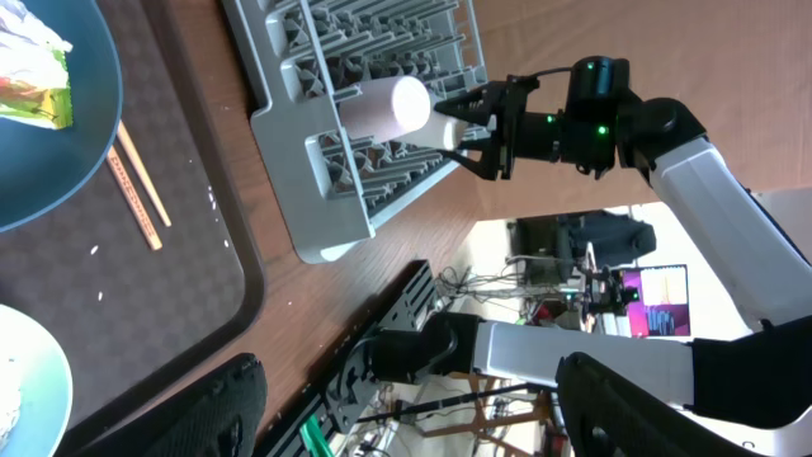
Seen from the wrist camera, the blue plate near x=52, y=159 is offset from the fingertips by 8 inches to the left.
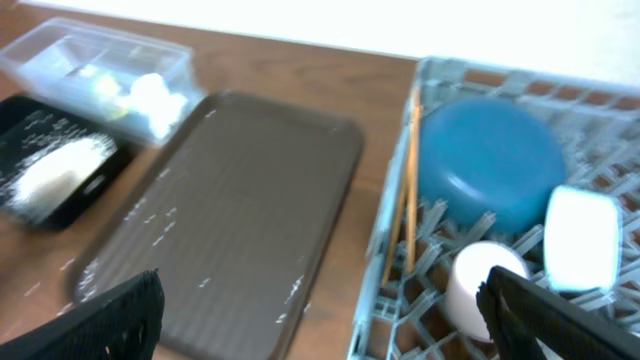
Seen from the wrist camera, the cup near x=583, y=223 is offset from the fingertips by 10 inches to the right.
